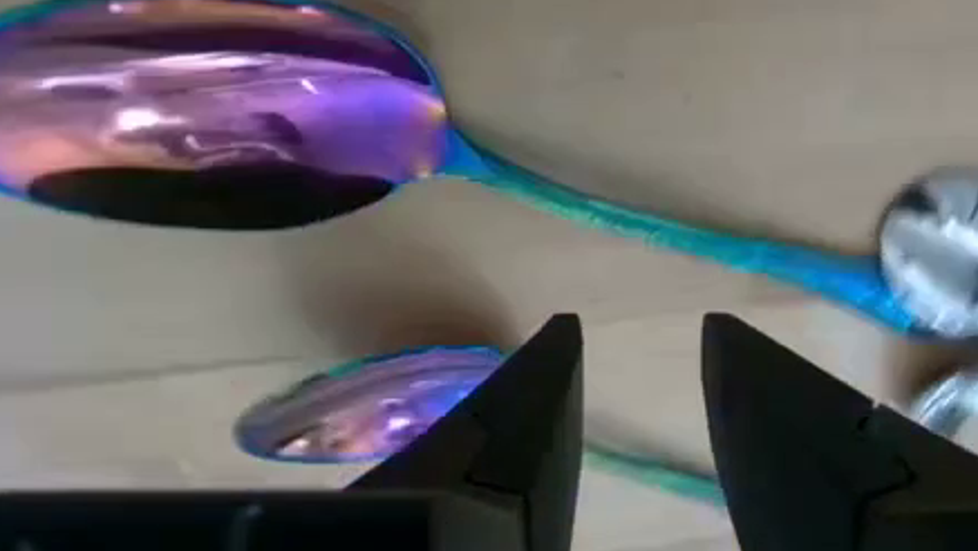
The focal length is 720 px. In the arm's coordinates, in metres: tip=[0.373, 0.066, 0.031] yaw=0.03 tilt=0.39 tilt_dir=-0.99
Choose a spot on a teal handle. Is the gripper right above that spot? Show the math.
Teal handle: pixel (835, 276)
Going straight down, the gripper lands at: (594, 179)
Gap right in the image ≈ 0.058 m
Gap up in the image ≈ -0.034 m
Image right, in the arm's axes = (cos(yaw), sin(yaw)) = (cos(0.03), sin(0.03)) = (1.000, 0.030)
Image up, in the arm's axes = (-sin(yaw), cos(yaw)) = (-0.030, 1.000)
Move = gap right × image right + gap up × image up = 0.058 × (1.000, 0.030) + (-0.034) × (-0.030, 1.000) = (0.059, -0.032) m
New position = tip + move = (0.373, 0.066) + (0.059, -0.032) = (0.432, 0.034) m
Distance to move = √(0.059² + (-0.032)²) = 0.067 m
Lined up (within 0.02 m)? 0.067 ≥ 0.02, so no
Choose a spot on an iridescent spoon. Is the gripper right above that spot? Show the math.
Iridescent spoon: pixel (227, 108)
Going straight down, the gripper lands at: (594, 179)
Gap right in the image ≈ -0.057 m
Gap up in the image ≈ 0.029 m
Image right, in the arm's axes = (cos(yaw), sin(yaw)) = (cos(0.03), sin(0.03)) = (1.000, 0.030)
Image up, in the arm's axes = (-sin(yaw), cos(yaw)) = (-0.030, 1.000)
Move = gap right × image right + gap up × image up = -0.057 × (1.000, 0.030) + 0.029 × (-0.030, 1.000) = (-0.058, 0.027) m
New position = tip + move = (0.373, 0.066) + (-0.058, 0.027) = (0.315, 0.093) m
Distance to move = √((-0.058)² + 0.027²) = 0.064 m
Lined up (within 0.02 m)? 0.064 ≥ 0.02, so no
